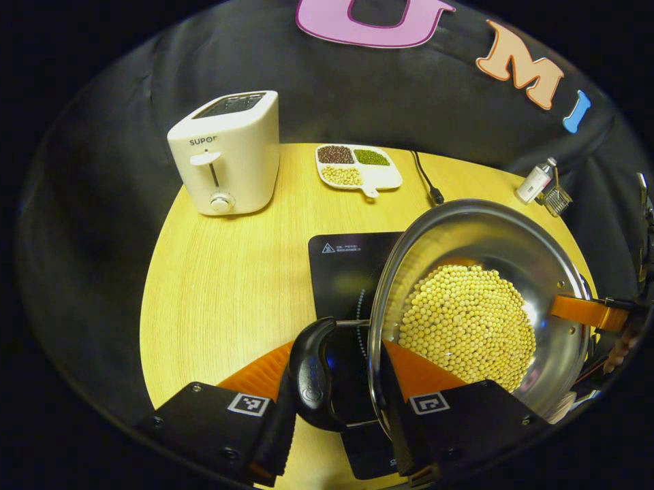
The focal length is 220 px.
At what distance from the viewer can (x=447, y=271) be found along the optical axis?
196 mm

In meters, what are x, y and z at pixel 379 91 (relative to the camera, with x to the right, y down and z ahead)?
(0.104, -0.369, 0.340)

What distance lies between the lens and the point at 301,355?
0.097 metres

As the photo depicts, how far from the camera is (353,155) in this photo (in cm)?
40.0

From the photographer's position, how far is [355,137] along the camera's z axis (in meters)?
0.459

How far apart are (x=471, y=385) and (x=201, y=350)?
240mm

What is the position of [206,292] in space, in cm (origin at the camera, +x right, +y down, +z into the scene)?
(-14.1, 6.2, 22.2)

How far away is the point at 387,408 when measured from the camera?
67 mm

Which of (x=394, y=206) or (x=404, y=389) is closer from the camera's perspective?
(x=404, y=389)

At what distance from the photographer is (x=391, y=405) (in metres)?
0.064

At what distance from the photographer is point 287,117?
15.57 inches

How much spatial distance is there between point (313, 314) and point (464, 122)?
0.598m

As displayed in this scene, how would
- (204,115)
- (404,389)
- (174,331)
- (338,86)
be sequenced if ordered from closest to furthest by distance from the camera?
(404,389) → (174,331) → (204,115) → (338,86)

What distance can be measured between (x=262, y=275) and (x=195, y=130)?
0.204 metres

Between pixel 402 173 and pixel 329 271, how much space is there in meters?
0.317

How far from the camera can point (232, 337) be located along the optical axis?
197 millimetres

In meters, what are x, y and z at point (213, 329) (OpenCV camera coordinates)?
(-0.125, 0.103, 0.199)

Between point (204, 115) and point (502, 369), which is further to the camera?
point (204, 115)

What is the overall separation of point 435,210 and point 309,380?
151 mm

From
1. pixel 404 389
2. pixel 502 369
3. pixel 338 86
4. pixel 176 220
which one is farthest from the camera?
pixel 338 86

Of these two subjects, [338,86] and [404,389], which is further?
[338,86]

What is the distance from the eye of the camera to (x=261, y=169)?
0.246 metres

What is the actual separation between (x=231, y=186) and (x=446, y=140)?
540mm
